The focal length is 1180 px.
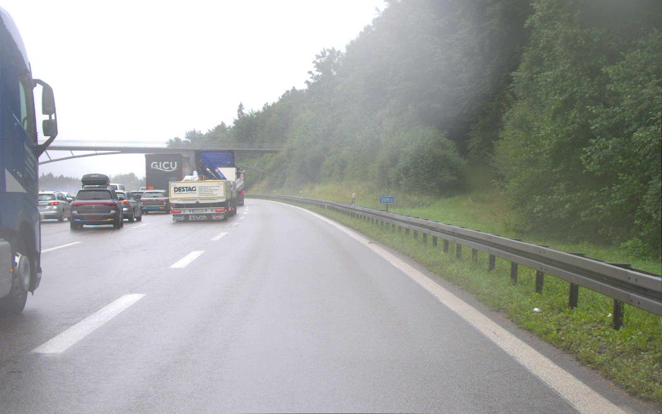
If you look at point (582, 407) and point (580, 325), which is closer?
point (582, 407)

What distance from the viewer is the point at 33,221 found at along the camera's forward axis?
46.4 feet

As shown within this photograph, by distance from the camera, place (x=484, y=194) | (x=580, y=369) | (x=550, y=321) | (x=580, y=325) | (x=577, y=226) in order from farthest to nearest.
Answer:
(x=484, y=194), (x=577, y=226), (x=550, y=321), (x=580, y=325), (x=580, y=369)

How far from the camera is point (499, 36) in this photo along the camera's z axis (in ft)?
228

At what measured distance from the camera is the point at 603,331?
12.2m

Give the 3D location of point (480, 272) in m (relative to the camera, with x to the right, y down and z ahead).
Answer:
(2.54, 1.16, 19.80)

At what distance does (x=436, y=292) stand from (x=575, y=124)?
1739 cm

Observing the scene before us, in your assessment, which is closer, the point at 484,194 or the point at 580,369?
the point at 580,369

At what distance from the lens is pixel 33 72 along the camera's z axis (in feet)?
47.2

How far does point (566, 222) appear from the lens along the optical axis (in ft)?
131

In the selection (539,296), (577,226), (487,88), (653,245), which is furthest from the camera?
(487,88)

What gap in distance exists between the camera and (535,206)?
133ft

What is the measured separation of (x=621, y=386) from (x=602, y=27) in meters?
24.4

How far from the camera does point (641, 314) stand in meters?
11.5

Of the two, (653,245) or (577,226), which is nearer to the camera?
(653,245)

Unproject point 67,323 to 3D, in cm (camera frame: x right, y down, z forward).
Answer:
(-294, 135, 1329)

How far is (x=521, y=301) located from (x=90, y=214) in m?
31.2

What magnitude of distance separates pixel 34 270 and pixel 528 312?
19.3ft

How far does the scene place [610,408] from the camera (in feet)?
27.0

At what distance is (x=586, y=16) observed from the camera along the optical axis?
108 feet

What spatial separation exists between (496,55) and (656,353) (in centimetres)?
6562

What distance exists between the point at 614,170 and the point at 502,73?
4496cm

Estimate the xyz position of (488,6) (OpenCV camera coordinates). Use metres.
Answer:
(9.57, -11.72, 70.86)
